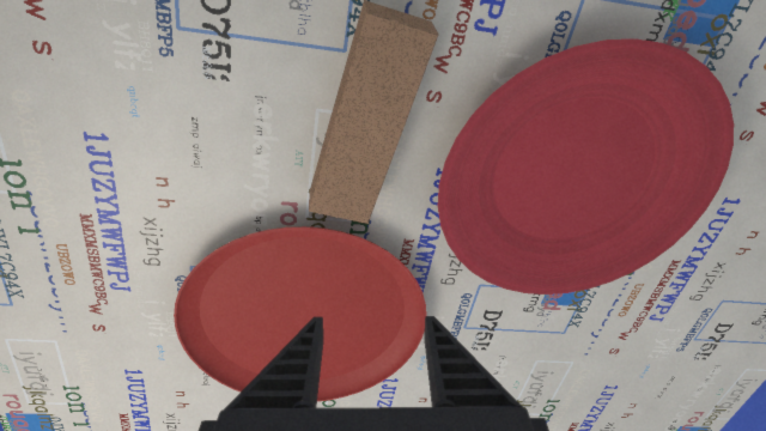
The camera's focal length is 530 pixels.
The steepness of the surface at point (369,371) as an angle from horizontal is 28°.
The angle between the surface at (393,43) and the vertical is 90°.
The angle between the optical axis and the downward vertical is 36°.
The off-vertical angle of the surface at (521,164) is 90°.
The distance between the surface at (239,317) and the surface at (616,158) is 0.32 metres.
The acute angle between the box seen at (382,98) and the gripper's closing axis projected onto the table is 73°.
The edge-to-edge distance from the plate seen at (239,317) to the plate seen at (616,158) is 0.04 metres.
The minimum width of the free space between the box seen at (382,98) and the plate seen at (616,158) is 0.04 metres.
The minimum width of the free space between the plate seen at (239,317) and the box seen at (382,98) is 0.02 metres.
